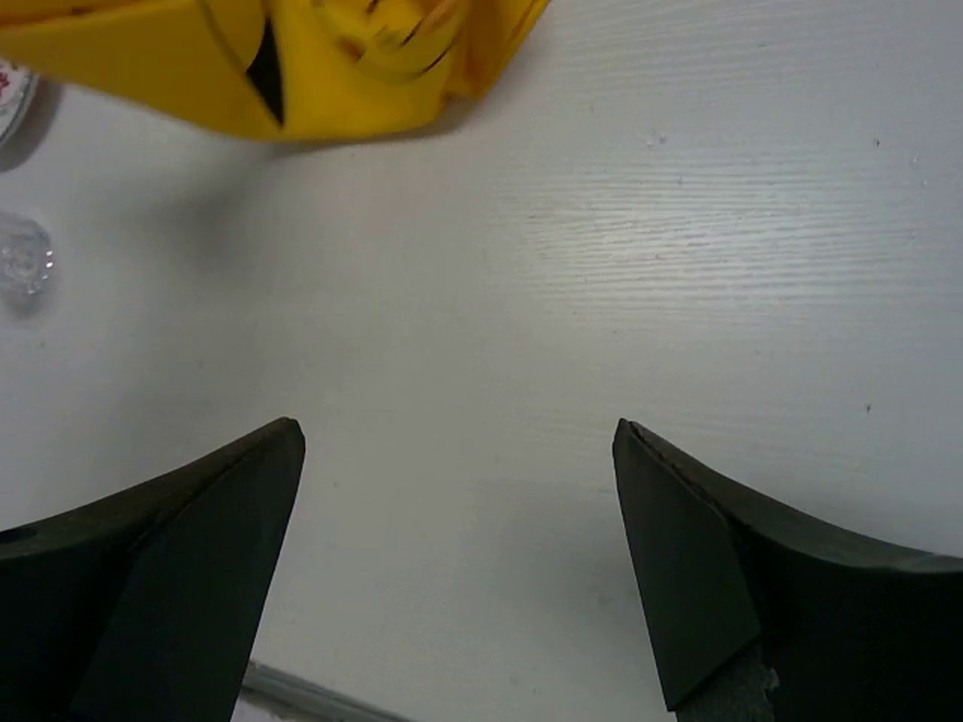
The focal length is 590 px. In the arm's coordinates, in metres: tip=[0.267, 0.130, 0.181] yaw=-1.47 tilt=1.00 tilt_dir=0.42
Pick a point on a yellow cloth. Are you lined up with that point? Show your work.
Yellow cloth: pixel (369, 66)
Where the gripper would land if it went straight down: (613, 413)
Error right in the picture ~ -0.111 m
Error up in the picture ~ 0.176 m
Picture right, in the arm's axes = (cos(yaw), sin(yaw)) = (cos(-1.47), sin(-1.47)) = (0.101, -0.995)
Picture up, in the arm's axes = (-sin(yaw), cos(yaw)) = (0.995, 0.101)
Move = error right * picture right + error up * picture up = -0.111 * (0.101, -0.995) + 0.176 * (0.995, 0.101) = (0.164, 0.128) m
New position = tip + move = (0.267, 0.130) + (0.164, 0.128) = (0.431, 0.258) m
Distance to move = sqrt(0.164**2 + 0.128**2) = 0.208 m
Lined up (within 0.02 m)? 0.208 >= 0.02, so no
